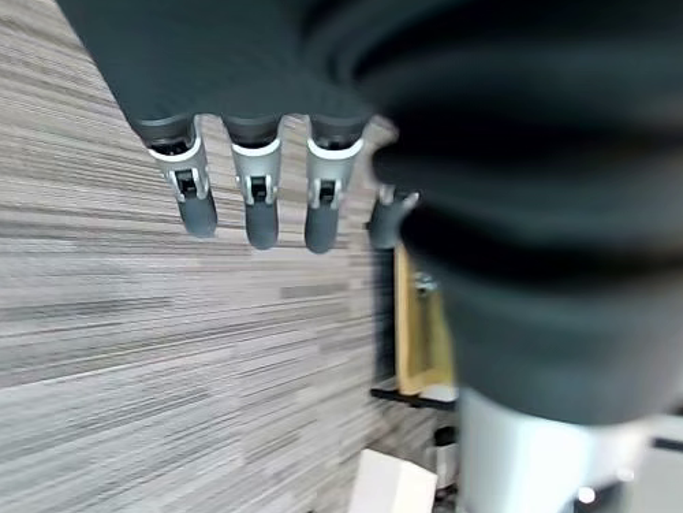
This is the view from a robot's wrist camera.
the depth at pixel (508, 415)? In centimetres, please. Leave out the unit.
6.7

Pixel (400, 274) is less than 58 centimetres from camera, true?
No

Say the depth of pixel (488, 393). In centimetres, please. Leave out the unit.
6.8

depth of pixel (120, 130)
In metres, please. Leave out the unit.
0.695

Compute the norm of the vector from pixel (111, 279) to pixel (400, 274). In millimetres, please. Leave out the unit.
860

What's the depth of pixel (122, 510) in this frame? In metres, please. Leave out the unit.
0.661

